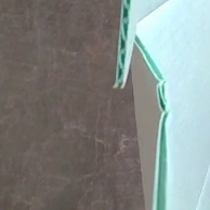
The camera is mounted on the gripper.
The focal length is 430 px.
If I'm looking through this camera, how far away is the paper box at (193, 144)? Don't use digits. Eighteen centimetres
What distance separates the point at (175, 31) from the camera? Don't use digits. Fourteen centimetres
Any idea how far the paper box at (193, 144) is from the point at (65, 124)? Don't use digits. Thirty-eight centimetres
What distance is the point at (88, 129) from the camera at? Don't use digits. Fifty-four centimetres
Distance of the point at (47, 185) relative to the point at (40, 94)? Don't use digits. Fifteen centimetres
Need depth of the point at (40, 94) from the camera. Don't use digits. Fifty-eight centimetres
how far is it the point at (175, 31) to the point at (95, 129)
Don't use digits. Forty centimetres
What depth would a depth sensor at the camera report for the point at (47, 185)? Don't use digits. Forty-eight centimetres
